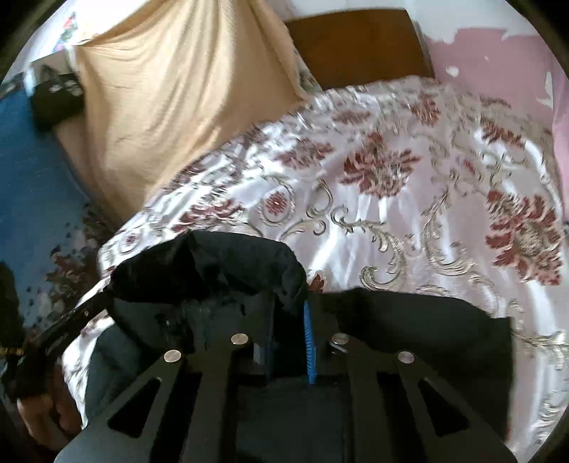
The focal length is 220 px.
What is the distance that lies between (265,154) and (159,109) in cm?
58.5

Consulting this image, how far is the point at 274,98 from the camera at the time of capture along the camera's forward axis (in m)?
0.883

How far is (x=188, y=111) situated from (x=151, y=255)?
2.630ft

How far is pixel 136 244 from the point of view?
0.404 metres

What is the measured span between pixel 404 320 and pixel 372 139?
382mm

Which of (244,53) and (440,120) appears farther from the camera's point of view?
(244,53)

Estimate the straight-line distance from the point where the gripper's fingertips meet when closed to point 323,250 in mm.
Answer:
163

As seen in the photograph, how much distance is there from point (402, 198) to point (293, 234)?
172 mm

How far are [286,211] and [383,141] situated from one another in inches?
10.51

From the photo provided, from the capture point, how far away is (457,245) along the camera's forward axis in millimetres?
213

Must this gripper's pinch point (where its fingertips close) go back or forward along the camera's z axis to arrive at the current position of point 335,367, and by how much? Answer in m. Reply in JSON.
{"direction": "back", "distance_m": 0.065}

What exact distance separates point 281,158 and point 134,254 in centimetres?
41.5

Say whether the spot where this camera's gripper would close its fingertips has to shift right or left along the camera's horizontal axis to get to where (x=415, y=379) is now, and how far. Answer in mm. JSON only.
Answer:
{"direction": "right", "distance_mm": 40}

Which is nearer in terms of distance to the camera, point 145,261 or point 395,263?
point 145,261

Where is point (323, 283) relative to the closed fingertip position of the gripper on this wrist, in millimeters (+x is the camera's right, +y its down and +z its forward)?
(42, 14, 121)

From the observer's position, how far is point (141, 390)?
0.144 ft

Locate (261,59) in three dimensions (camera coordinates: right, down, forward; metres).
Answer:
(-0.117, -0.867, 0.782)

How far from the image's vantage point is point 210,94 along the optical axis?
694mm

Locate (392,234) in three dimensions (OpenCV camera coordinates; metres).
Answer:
(0.137, -0.008, 0.261)

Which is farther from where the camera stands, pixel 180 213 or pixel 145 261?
pixel 180 213

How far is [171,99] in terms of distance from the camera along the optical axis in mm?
697

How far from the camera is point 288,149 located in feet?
1.868

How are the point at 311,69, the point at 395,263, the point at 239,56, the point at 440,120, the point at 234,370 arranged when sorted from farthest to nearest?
the point at 311,69 → the point at 239,56 → the point at 440,120 → the point at 395,263 → the point at 234,370

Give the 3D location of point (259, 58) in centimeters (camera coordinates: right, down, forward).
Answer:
(-12.8, -86.2, 77.1)

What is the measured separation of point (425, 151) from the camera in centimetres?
34.1

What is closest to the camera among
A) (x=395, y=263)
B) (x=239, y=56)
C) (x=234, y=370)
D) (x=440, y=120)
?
(x=234, y=370)

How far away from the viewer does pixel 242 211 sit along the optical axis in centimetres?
38.3
